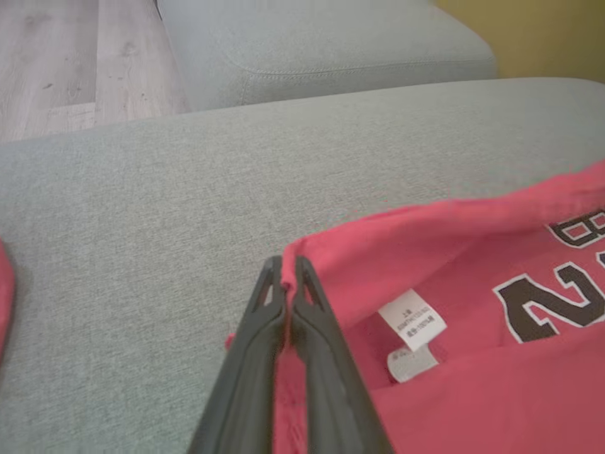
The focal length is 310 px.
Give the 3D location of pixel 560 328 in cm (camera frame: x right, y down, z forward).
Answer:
(14.7, 5.8, 17.5)

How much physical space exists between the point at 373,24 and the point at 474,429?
595 mm

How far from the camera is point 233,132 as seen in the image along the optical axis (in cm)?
27.3

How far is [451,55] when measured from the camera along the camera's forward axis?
553mm

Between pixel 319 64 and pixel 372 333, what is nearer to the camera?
pixel 372 333

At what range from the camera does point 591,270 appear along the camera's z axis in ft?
0.670

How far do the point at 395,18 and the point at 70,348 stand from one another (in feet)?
2.198

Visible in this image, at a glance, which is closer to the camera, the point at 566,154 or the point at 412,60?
the point at 566,154

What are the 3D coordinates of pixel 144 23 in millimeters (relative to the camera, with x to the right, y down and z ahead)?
(-693, -899, 1328)

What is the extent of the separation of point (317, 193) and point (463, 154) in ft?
0.468

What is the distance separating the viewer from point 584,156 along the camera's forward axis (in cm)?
29.8

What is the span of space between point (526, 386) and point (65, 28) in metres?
1.794

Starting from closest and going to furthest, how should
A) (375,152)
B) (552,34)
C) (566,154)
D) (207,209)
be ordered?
(207,209), (375,152), (566,154), (552,34)

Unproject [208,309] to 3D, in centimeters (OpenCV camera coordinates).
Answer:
(-5.0, 4.4, 16.0)

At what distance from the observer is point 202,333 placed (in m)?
0.152

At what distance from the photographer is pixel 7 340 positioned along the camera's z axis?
13.8 centimetres

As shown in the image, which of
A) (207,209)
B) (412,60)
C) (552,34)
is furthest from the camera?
(552,34)

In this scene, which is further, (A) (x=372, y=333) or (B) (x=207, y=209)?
(B) (x=207, y=209)

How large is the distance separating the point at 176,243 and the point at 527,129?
1.150 ft

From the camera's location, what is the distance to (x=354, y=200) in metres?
0.222

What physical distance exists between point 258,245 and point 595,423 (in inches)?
7.76

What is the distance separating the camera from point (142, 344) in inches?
5.72

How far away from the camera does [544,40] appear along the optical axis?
58.6 centimetres
